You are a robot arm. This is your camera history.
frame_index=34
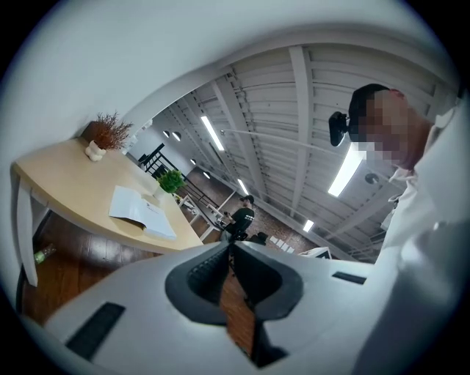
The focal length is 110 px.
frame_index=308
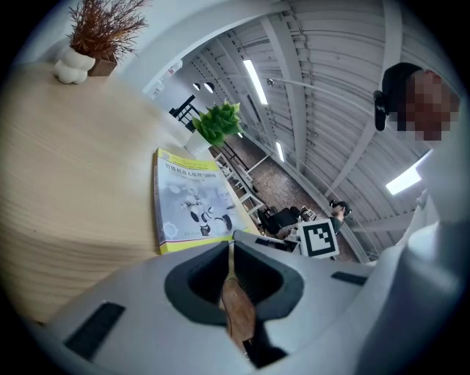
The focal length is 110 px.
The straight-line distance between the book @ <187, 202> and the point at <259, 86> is 2.95 metres.
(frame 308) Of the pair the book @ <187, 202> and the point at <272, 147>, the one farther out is the point at <272, 147>.
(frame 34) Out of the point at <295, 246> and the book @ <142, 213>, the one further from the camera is the point at <295, 246>.
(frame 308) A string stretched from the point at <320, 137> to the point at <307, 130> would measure 0.41 metres.
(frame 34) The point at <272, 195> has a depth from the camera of 4.57 metres.
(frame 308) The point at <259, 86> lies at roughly 1.93 metres from the camera.
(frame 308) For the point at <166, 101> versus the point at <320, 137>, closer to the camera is the point at <320, 137>.
